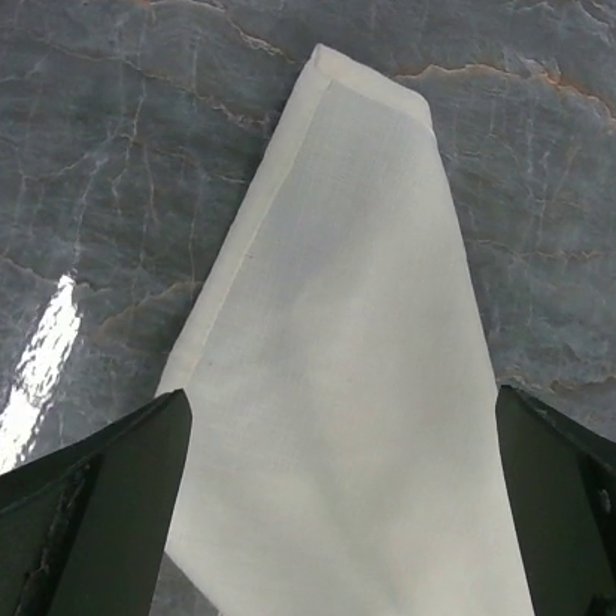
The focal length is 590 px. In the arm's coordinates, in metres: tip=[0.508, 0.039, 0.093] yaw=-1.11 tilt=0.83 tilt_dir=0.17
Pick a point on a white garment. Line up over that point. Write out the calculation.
White garment: pixel (342, 524)
Where the gripper would land: (282, 362)
Error right in the picture ≈ 0.025 m
Error up in the picture ≈ -0.069 m
Picture right, in the arm's axes = (cos(yaw), sin(yaw)) = (cos(-1.11), sin(-1.11)) = (0.445, -0.896)
Picture up, in the arm's axes = (-sin(yaw), cos(yaw)) = (0.896, 0.445)
Move = error right × picture right + error up × picture up = 0.025 × (0.445, -0.896) + (-0.069) × (0.896, 0.445) = (-0.051, -0.053) m
New position = tip + move = (0.508, 0.039) + (-0.051, -0.053) = (0.457, -0.014) m
Length of the move = √((-0.051)² + (-0.053)²) = 0.074 m
Lined up to begin with (within 0.02 m)? 0.074 ≥ 0.02, so no
